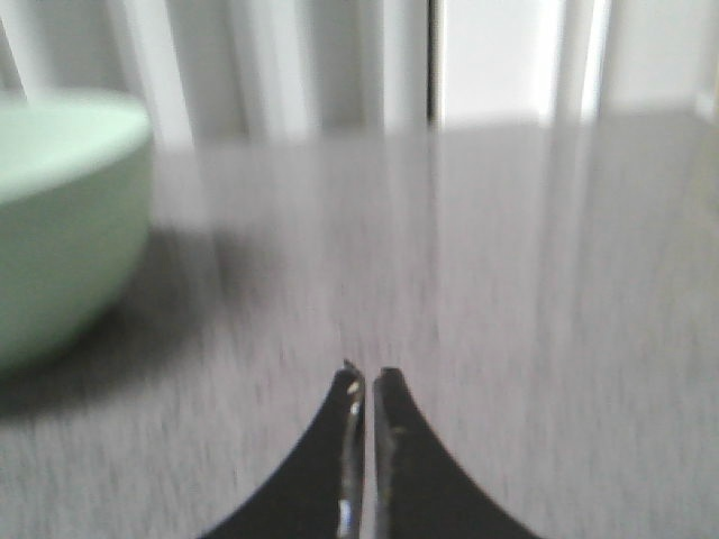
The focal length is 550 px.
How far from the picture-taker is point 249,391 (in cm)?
24.2

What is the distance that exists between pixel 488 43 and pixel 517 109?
0.264ft

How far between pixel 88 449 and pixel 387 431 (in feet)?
0.579

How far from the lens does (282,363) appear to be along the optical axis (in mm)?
258

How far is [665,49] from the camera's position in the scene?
584mm

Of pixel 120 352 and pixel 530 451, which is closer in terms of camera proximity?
pixel 530 451

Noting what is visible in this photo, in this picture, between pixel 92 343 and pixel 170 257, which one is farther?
pixel 170 257

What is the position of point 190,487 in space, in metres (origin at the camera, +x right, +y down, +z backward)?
(-0.062, 0.082, -0.197)

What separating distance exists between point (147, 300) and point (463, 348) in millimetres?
182

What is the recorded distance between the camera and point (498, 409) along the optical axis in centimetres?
22.4

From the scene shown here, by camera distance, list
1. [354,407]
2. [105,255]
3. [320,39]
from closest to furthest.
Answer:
[354,407] → [105,255] → [320,39]

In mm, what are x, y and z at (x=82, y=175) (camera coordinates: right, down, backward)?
(-112, -33, -220)

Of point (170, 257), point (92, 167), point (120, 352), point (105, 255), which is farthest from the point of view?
point (170, 257)

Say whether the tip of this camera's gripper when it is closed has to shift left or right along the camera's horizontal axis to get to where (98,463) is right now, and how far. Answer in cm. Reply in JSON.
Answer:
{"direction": "left", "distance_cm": 10.1}

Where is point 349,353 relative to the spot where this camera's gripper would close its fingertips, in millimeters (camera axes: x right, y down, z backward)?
(-7, 14, -146)

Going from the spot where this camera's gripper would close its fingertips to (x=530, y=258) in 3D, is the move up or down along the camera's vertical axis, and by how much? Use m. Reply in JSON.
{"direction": "up", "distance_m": 0.031}

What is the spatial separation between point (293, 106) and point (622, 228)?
370 mm

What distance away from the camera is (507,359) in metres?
0.252

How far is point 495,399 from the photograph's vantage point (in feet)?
0.754

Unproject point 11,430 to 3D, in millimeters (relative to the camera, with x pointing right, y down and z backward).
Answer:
(-144, 71, -227)

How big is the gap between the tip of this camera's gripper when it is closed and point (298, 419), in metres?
0.116

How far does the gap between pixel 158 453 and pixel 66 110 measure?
0.227 metres

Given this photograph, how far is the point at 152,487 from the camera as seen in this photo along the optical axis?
0.649ft

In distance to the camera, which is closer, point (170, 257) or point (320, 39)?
point (170, 257)

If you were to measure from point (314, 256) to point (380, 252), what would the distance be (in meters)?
0.043

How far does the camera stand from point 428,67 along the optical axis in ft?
1.948

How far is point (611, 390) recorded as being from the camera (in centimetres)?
23.1
